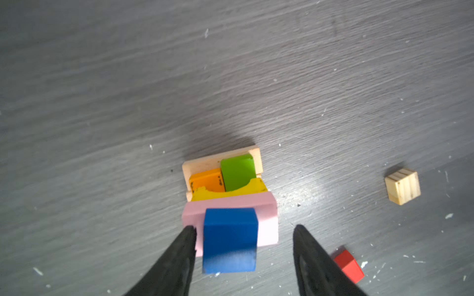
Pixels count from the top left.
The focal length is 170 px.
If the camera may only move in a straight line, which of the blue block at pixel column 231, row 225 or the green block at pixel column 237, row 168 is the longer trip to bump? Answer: The green block
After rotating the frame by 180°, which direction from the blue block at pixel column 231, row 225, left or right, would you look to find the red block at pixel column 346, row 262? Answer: Left
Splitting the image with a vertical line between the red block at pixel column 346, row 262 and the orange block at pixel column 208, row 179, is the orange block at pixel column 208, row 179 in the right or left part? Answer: Left
